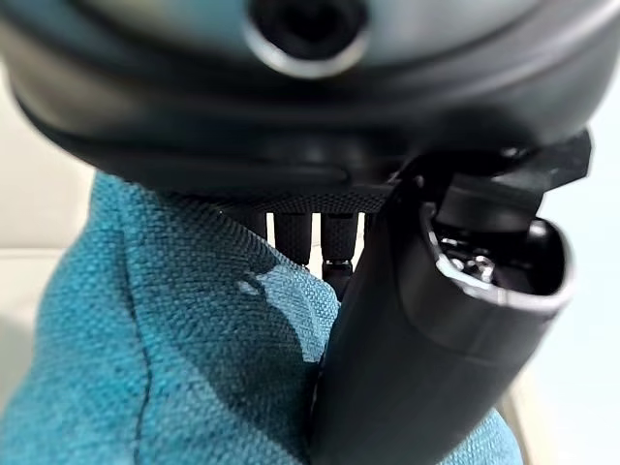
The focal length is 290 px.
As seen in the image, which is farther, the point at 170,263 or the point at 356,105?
the point at 170,263

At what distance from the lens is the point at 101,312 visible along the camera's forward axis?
0.224ft

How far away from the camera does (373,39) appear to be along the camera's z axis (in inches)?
1.68

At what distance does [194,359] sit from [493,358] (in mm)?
62

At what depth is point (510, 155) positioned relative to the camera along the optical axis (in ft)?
0.193

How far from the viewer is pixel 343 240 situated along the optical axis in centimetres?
13.8

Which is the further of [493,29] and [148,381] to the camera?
[148,381]

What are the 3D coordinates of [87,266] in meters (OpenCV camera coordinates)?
(-0.057, 0.006, 0.071)

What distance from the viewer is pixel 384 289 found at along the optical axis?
6.0 centimetres

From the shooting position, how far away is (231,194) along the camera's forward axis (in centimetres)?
7.1

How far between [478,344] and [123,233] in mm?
82

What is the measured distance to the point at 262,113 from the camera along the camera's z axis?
50mm

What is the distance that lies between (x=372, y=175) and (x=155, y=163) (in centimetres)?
4.5

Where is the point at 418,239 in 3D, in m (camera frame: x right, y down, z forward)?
(0.018, -0.001, 0.055)

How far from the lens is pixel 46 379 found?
2.52 inches

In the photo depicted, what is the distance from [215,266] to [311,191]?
0.030 metres

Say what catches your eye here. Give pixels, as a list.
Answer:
- teal fabric (174, 368)
